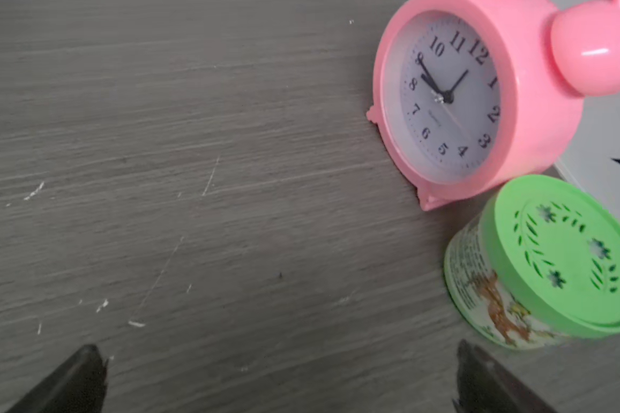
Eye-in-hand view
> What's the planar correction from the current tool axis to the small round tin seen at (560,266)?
4.5 inches right, 0.9 inches down
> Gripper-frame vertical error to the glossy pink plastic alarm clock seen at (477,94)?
1.2 inches up
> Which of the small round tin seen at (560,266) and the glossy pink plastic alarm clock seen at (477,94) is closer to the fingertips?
the small round tin
